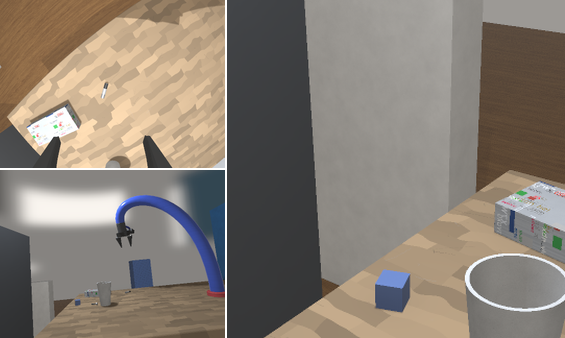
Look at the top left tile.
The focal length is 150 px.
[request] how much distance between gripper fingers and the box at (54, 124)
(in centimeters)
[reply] I estimate 33.6 centimeters.
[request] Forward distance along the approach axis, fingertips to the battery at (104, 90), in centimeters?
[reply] 26.8 centimeters from the fingertips.
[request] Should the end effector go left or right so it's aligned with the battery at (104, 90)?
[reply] I'd say right.
